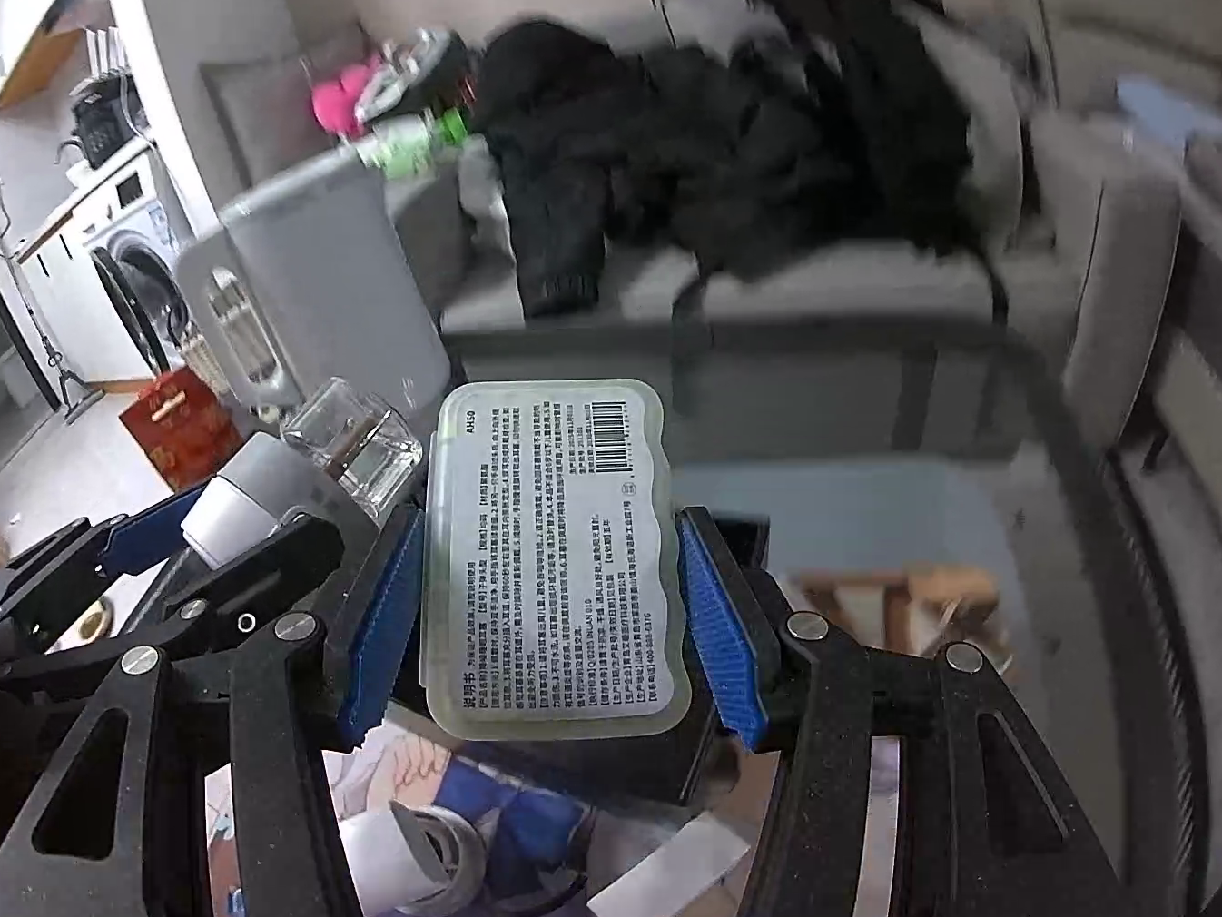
(1) From this photo, how wide is the printed label (centimeters)?
Solution: Approx. 4.2 cm.
